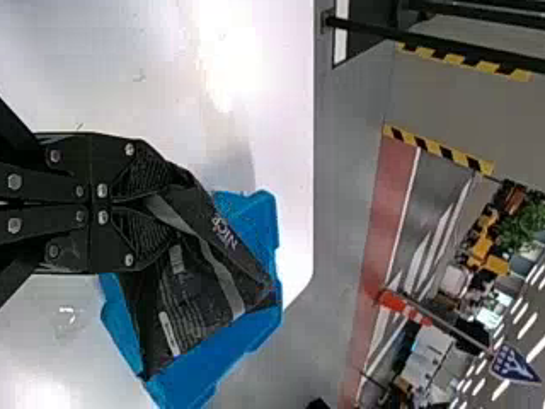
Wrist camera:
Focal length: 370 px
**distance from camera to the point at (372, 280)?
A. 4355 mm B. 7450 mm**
A.

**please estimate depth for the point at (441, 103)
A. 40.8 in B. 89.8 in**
B.

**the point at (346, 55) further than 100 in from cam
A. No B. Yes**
A.

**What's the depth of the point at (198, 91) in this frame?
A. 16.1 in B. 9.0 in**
A.

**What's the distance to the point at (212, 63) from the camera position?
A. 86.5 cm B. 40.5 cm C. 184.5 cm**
B.

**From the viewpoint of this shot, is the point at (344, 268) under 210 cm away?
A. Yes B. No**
B.

